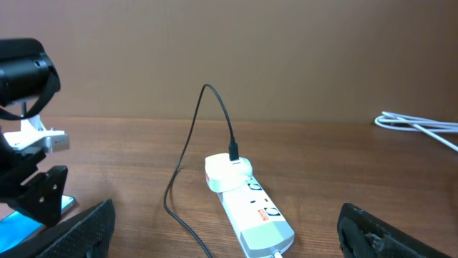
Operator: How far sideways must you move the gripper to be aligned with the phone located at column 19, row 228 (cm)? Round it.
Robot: That's 29 centimetres left.
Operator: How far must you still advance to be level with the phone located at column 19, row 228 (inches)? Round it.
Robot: Roughly 6 inches.
